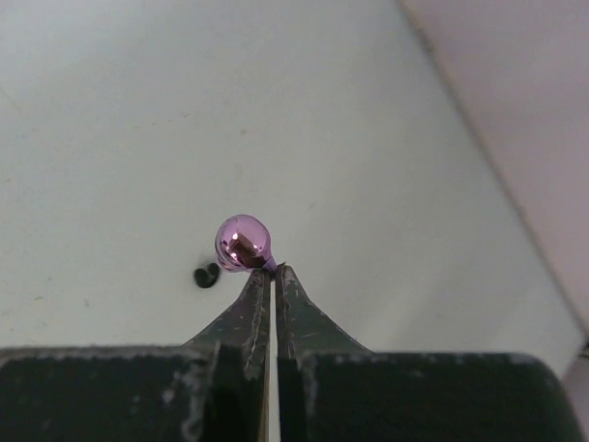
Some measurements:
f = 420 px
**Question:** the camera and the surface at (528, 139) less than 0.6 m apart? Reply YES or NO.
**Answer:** YES

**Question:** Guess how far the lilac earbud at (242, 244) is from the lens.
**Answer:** about 13.8 cm

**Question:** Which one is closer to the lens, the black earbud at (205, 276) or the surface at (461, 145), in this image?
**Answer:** the black earbud at (205, 276)

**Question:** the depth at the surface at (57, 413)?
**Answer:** about 3.0 cm

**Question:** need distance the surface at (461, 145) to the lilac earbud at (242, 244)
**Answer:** about 47.5 cm

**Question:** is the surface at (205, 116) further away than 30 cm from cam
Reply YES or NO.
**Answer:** YES

